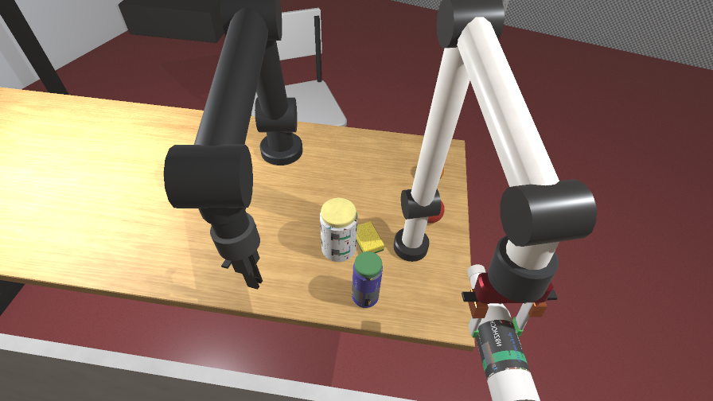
Check if the bottle at (502,352) is closer to camera than the jar at (338,229).
yes

Of the two, the sponge at (368,238) and pixel (313,115), which is closest to the camera?
the sponge at (368,238)

dist pixel (287,147) to the sponge at (368,238) (feet)?
1.3 ft

Is pixel (574,305) more in the foreground than pixel (511,227)?
no

What is the distance between the camera and pixel (313,149) (feet)?
4.3 ft

